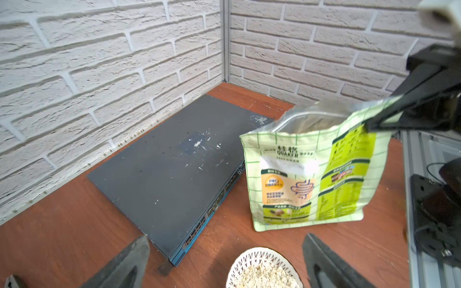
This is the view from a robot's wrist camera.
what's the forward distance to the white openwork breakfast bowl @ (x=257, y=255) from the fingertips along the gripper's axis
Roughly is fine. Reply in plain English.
The forward distance from the fingertips along the approach axis to the white openwork breakfast bowl is 0.10 metres.
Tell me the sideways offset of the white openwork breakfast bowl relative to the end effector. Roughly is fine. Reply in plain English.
I need to move sideways to line up with the white openwork breakfast bowl, and the move is 0.05 metres right.
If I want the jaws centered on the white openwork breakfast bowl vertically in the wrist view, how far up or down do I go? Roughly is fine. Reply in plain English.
In the eye-in-hand camera, the up/down gap between the gripper's aim and the white openwork breakfast bowl is 0.17 metres down.
